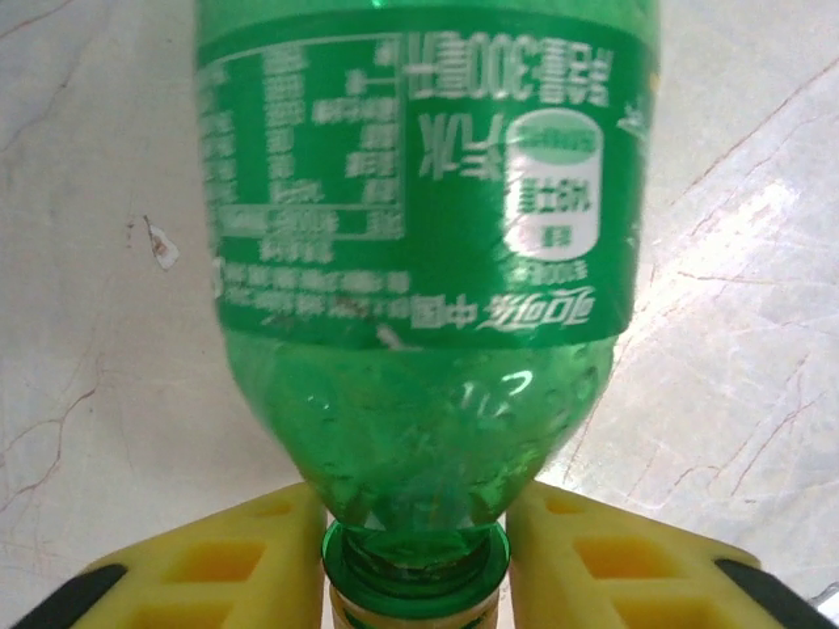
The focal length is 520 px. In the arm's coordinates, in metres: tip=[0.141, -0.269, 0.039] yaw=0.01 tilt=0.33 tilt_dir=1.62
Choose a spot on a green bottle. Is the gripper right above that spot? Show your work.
Green bottle: pixel (424, 164)
Spot straight below the gripper: (416, 510)
Error right in the picture ≈ 0.002 m
Error up in the picture ≈ 0.055 m
Picture right, in the arm's axes = (cos(yaw), sin(yaw)) = (cos(0.01), sin(0.01)) = (1.000, 0.010)
Picture up, in the arm's axes = (-sin(yaw), cos(yaw)) = (-0.010, 1.000)
Move = error right × picture right + error up × picture up = 0.002 × (1.000, 0.010) + 0.055 × (-0.010, 1.000) = (0.001, 0.055) m
New position = tip + move = (0.141, -0.269) + (0.001, 0.055) = (0.142, -0.214) m
Length of the move = √(0.001² + 0.055²) = 0.055 m
Lined up (within 0.02 m)? 0.055 ≥ 0.02, so no
